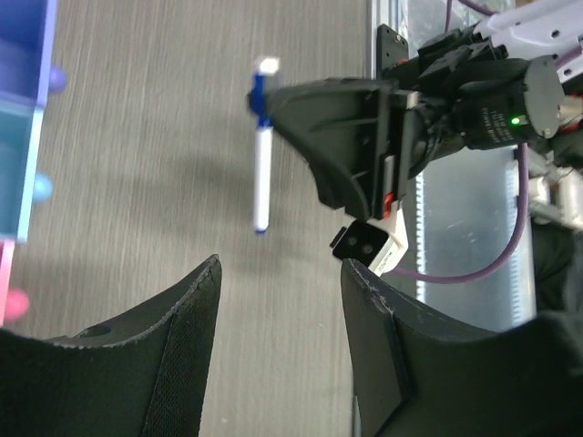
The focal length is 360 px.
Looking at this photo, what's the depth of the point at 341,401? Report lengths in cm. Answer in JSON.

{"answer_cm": 42.2}

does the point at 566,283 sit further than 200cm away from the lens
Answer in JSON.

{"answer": false}

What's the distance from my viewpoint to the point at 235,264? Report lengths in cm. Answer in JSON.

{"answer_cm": 35.3}

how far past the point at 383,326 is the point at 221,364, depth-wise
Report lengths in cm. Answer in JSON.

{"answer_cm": 24.7}

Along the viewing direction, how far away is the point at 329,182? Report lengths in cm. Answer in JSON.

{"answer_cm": 27.4}

